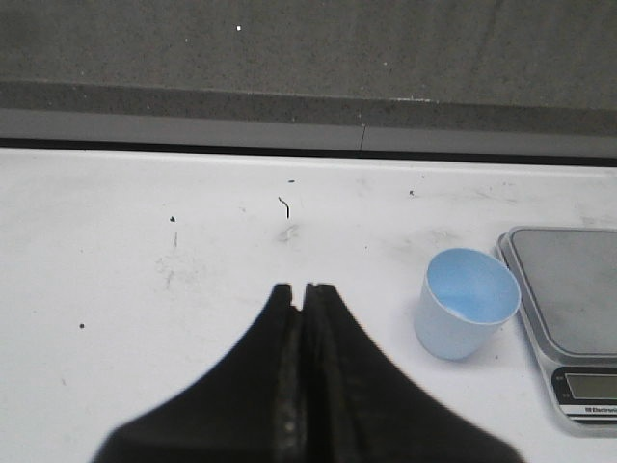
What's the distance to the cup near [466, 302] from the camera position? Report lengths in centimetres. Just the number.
45.0
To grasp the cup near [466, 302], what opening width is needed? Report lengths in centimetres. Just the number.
10.0
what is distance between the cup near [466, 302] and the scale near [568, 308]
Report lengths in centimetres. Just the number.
8.7
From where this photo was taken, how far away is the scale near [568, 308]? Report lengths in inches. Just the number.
17.0
